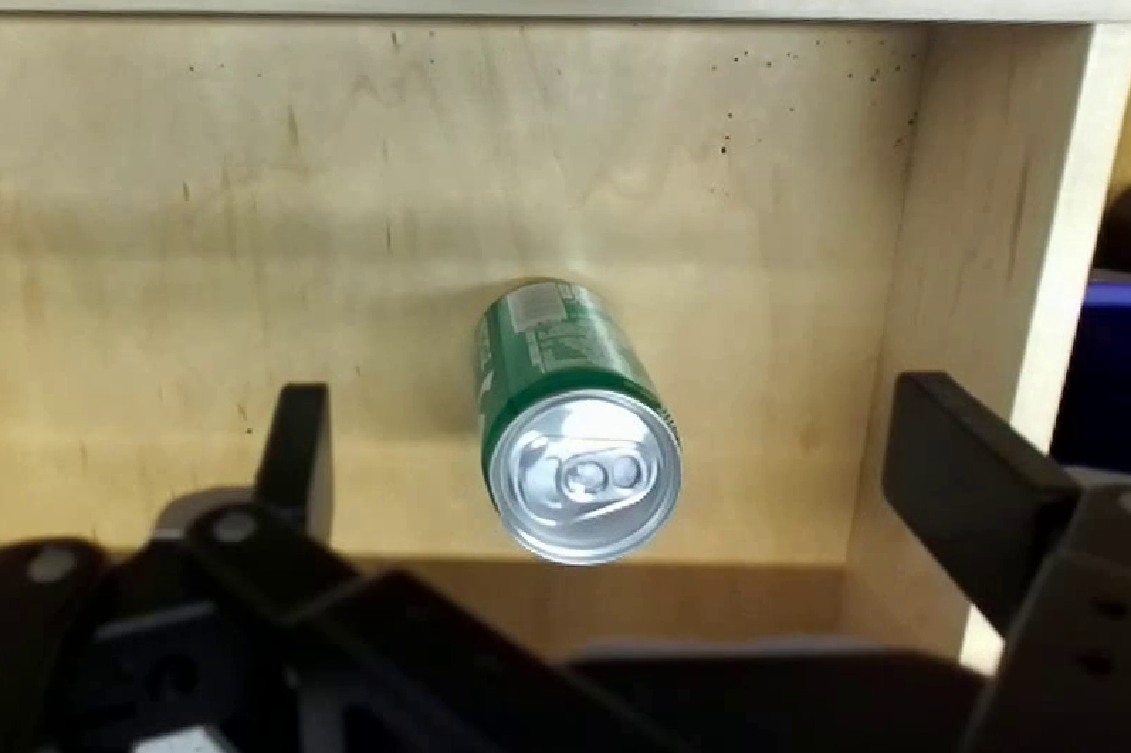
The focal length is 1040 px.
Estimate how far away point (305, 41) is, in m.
0.353
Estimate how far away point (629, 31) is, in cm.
34.8
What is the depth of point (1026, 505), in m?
0.124
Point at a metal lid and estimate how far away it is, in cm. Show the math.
Pixel: (585, 465)
Edge pixels: (488, 477), (679, 477)
Size in pixels = 679 − 488 = 191 px
Actual size ≈ 5.3 cm
Depth = focal length × actual size / size in pixels = 1040 × 5.3 / 191 = 28.9 cm
